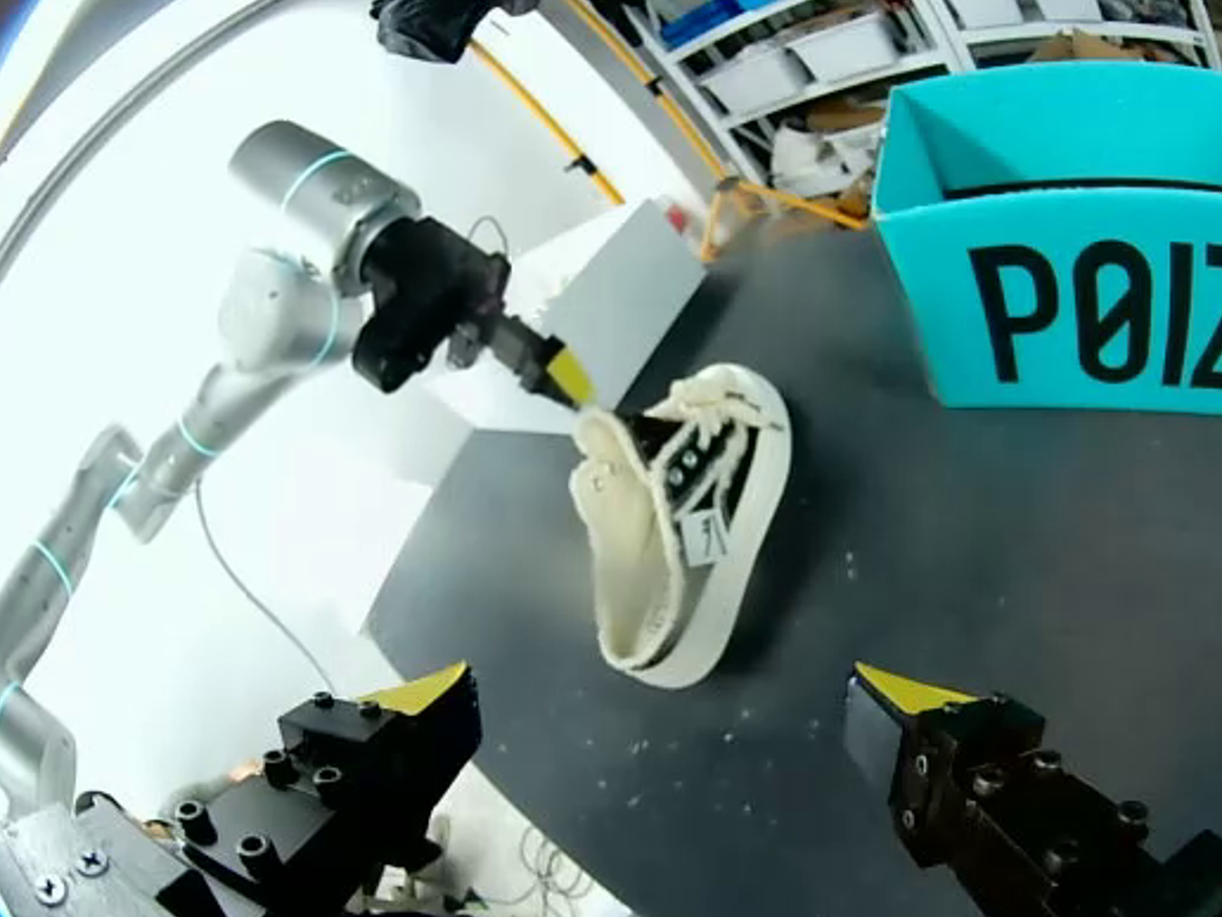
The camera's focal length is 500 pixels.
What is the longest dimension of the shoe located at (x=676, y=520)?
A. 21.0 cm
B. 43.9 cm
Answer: A
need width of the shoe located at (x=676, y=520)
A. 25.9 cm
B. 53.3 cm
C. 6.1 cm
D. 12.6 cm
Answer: D
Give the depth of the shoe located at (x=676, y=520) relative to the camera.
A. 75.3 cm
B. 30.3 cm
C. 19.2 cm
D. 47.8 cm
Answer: B
